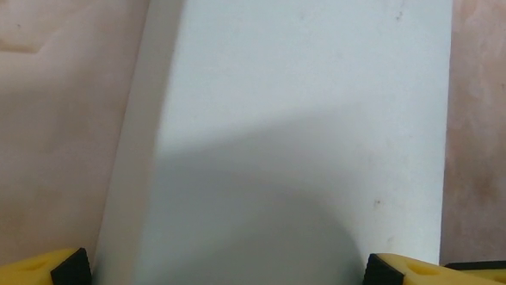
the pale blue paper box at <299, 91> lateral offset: right 19 millimetres
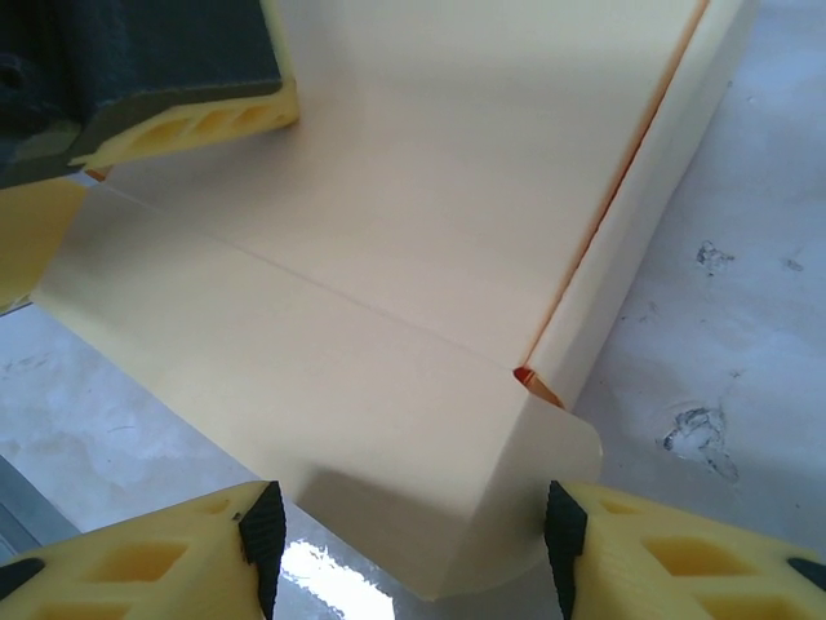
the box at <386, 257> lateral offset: left 6 millimetres
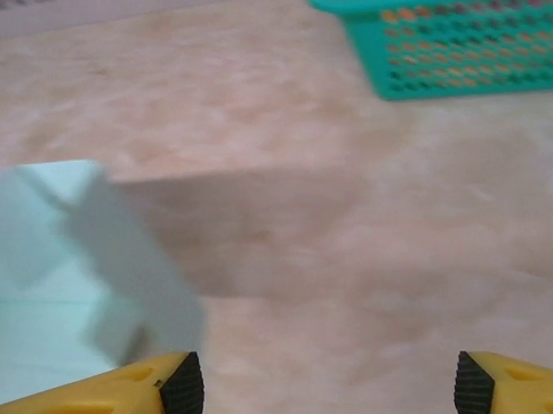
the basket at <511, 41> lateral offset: right 120 millimetres
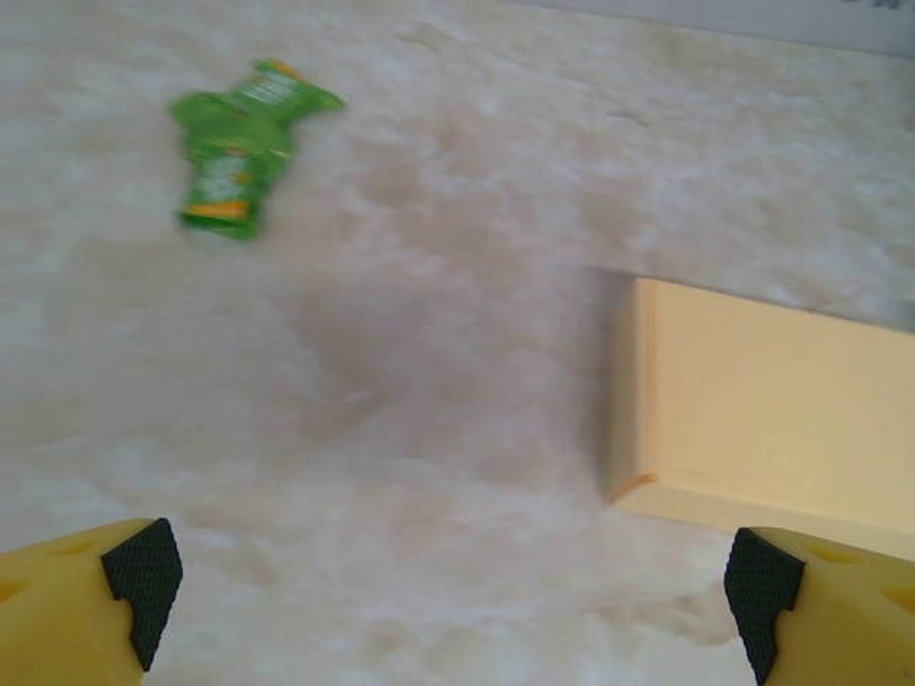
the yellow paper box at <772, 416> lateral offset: right 140 millimetres
